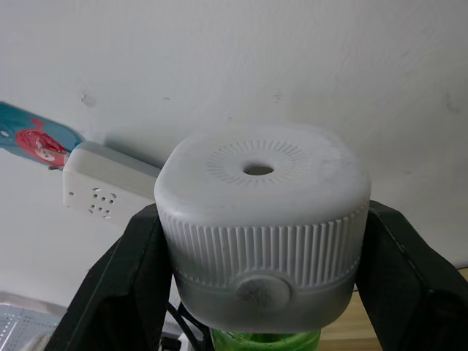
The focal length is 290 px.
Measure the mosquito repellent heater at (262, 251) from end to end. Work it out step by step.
Physical size ≈ 6.3 cm
Endpoints: (262, 127), (262, 333)
Apparent size = 333 − 127 = 206 px
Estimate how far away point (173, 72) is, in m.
0.18
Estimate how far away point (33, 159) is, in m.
0.28
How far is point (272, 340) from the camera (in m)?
0.09
